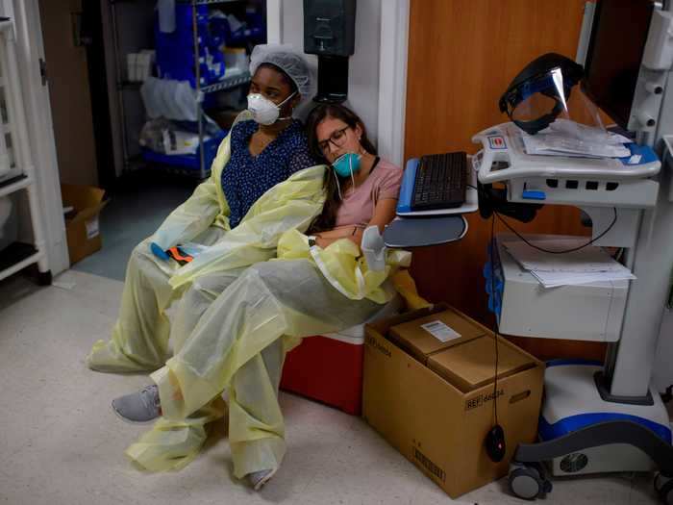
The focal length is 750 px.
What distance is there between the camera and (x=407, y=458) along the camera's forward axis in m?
2.26

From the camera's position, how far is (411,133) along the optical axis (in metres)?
2.56

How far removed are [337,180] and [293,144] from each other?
191mm

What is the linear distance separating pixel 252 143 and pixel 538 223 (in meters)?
1.00

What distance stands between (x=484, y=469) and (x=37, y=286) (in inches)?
83.8

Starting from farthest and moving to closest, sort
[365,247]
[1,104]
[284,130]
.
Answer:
[1,104], [284,130], [365,247]

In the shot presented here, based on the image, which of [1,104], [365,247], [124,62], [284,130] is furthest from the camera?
[124,62]

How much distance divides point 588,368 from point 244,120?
1.40m

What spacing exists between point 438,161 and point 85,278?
6.14ft

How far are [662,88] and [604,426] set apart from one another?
0.90 m

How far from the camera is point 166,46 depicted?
4.17 metres

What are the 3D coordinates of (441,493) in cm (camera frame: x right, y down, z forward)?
(30, 68, 212)

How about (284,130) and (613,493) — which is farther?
(284,130)

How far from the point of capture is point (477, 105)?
2438 mm

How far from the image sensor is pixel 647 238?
6.42 ft

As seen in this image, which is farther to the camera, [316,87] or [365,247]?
[316,87]

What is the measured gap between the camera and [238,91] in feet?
15.5

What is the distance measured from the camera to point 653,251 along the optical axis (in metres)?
1.97

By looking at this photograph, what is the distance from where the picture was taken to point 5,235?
322cm

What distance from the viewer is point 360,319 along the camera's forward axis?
231 cm

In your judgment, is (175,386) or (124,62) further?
(124,62)

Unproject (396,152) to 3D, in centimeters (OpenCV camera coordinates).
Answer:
(20, -33, 250)

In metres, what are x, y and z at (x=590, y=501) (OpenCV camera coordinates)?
(0.71, 0.69, 2.09)
